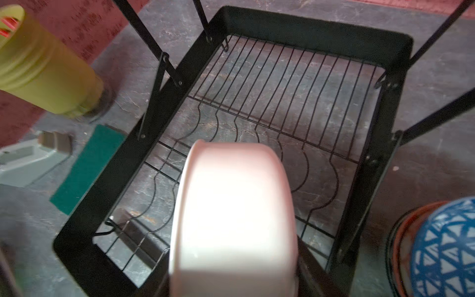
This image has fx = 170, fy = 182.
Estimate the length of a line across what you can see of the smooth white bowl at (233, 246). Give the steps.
Actual span ≈ 5.1 cm
Edges: (173, 218), (294, 218)
Span in pixels = 294 - 173 = 121 px
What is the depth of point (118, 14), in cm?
49.2
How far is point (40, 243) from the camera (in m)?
0.28
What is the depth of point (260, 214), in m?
0.07
